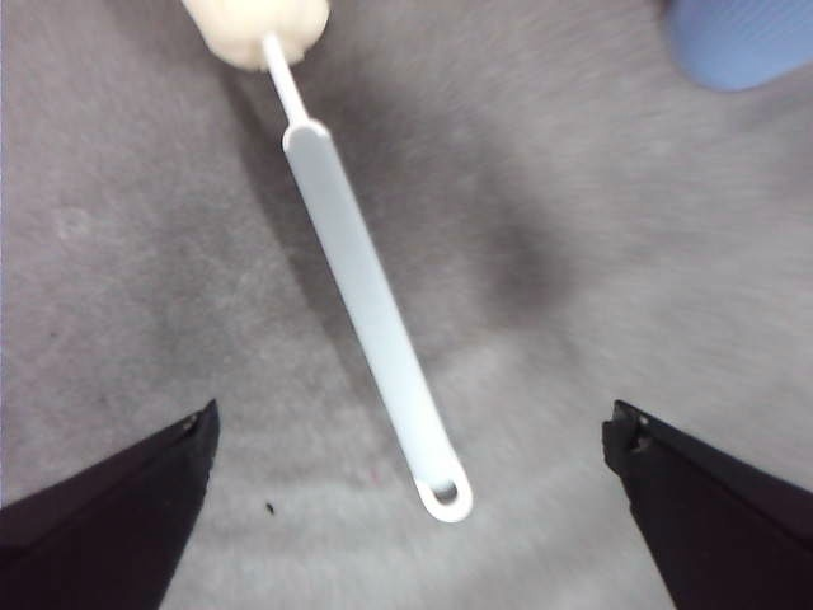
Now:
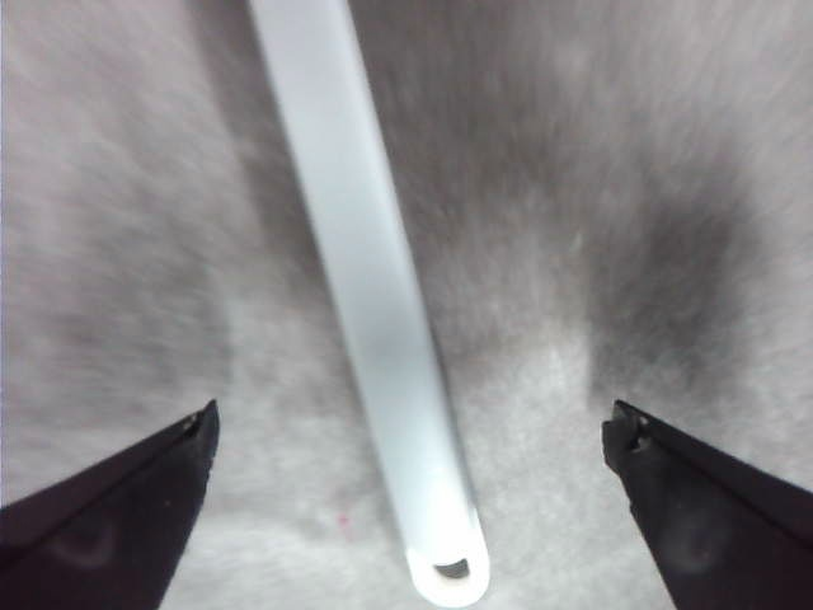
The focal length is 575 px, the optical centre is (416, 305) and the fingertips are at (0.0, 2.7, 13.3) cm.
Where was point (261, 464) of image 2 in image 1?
[318, 444]
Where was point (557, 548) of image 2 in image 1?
[511, 476]
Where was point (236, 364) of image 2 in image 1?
[296, 380]
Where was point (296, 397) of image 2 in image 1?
[336, 397]
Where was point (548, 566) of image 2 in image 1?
[507, 489]
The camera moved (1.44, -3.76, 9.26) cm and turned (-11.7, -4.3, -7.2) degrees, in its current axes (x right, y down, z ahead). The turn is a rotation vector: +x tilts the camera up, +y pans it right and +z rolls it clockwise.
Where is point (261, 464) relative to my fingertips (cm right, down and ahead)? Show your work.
Same point in image 1: (318, 444)
Lens distortion: small
Without the rotation = (318, 444) rotated by (11.7, 4.3, 7.2) degrees = (355, 313)
Disparity in y = 313 − 464 = -151 px
Pixels from centre = 313 − 305 = 8 px
Depth = (focal length × move down − pixels from centre × move ahead) ÷ disparity = (575 × (-3.76) − 8 × 9.26) ÷ (-151) = (-2162 − 74.08) ÷ (-151) = -2236.08 ÷ (-151) = 14.8 cm
Right of the camera = (x − centre x) × depth ÷ focal length = (261 − 416) × 14.8 ÷ 575 = -4.0 cm
Down from the camera = (y − centre y) × depth ÷ focal length = (464 − 305) × 14.8 ÷ 575 = 4.1 cm
From the fingertips = (right, down, depth) − fingertips = (-4.0, 4.1, 14.8) − (0.0, 2.7, 13.3) = (-4.0, 1.4, 1.5) cm
Between the fingers? maybe
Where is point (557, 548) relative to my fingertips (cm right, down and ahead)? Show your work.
Same point in image 1: (511, 476)
Lens distortion: small
Without the rotation = (511, 476) rotated by (11.7, 4.3, 7.2) degrees = (537, 368)
Disparity in y = 368 − 548 = -180 px
Pixels from centre = 368 − 305 = 63 px
Depth = (focal length × move down − pixels from centre × move ahead) ÷ disparity = (575 × (-3.76) − 63 × 9.26) ÷ (-180) = (-2162 − 583.38) ÷ (-180) = -2745.38 ÷ (-180) = 15.3 cm
Right of the camera = (x − centre x) × depth ÷ focal length = (557 − 416) × 15.3 ÷ 575 = 3.8 cm
Down from the camera = (y − centre y) × depth ÷ focal length = (548 − 305) × 15.3 ÷ 575 = 6.5 cm
From the fingertips = (right, down, depth) − fingertips = (3.8, 6.5, 15.3) − (0.0, 2.7, 13.3) = (3.8, 3.8, 2.0) cm
Between the fingers? no
